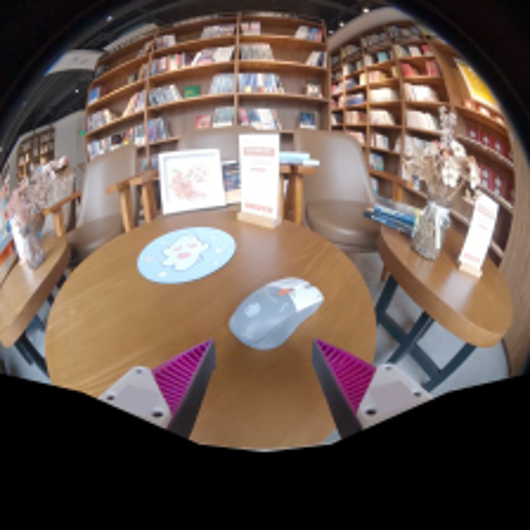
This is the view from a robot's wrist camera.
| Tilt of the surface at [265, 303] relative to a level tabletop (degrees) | 9 |
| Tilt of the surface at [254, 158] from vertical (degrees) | 0 |
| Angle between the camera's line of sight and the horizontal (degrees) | 34 |
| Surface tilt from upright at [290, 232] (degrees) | 90 |
